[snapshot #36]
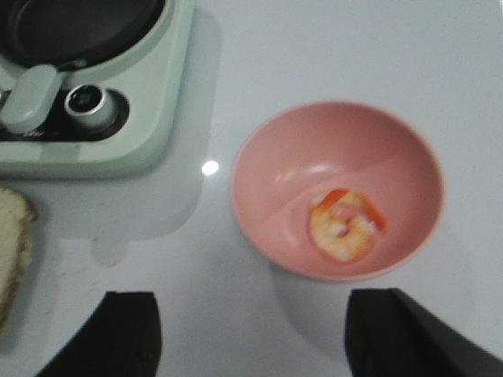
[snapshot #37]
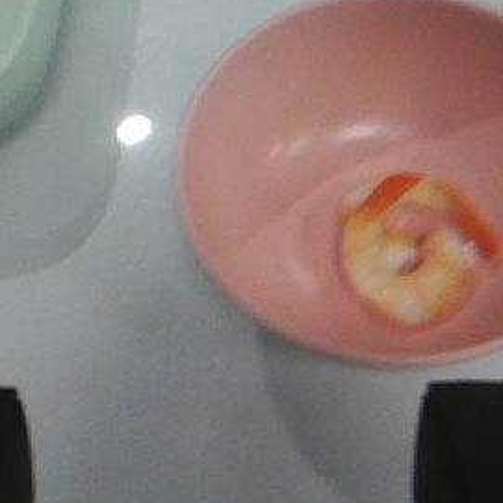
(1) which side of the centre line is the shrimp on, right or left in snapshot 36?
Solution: right
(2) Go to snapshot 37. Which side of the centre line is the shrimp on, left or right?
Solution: right
